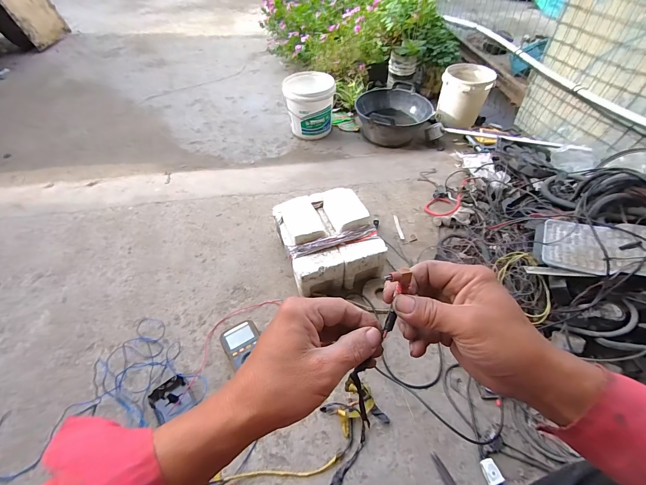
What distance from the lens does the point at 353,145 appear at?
145.1 centimetres

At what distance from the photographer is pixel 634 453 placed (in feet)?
0.635

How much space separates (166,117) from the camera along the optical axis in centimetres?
161.8

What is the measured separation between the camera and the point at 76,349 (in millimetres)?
737

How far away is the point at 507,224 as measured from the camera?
913mm

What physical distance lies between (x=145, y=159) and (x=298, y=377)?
151.8 centimetres

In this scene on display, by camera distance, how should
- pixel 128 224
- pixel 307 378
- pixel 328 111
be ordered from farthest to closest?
pixel 328 111 > pixel 128 224 > pixel 307 378

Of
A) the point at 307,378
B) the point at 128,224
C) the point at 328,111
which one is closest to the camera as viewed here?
the point at 307,378

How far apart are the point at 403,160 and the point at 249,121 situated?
33.79 inches

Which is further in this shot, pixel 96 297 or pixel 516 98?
pixel 516 98

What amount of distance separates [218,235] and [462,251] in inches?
31.13

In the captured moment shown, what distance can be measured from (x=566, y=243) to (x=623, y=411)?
0.667 meters

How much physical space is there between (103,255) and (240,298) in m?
0.488

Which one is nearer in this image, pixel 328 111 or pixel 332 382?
pixel 332 382

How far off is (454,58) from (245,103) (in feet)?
3.711

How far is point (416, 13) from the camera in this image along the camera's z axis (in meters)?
1.447

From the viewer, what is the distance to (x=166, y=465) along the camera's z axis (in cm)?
17.1

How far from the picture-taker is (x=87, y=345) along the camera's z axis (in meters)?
0.745

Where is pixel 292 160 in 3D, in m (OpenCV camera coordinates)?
(-0.138, -0.371, 1.350)

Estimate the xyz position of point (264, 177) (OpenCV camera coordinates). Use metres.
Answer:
(-0.243, -0.269, 1.234)

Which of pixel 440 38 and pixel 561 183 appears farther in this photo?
pixel 440 38

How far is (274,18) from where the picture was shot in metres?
1.902

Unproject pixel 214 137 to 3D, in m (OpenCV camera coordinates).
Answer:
(-0.550, -0.531, 1.507)
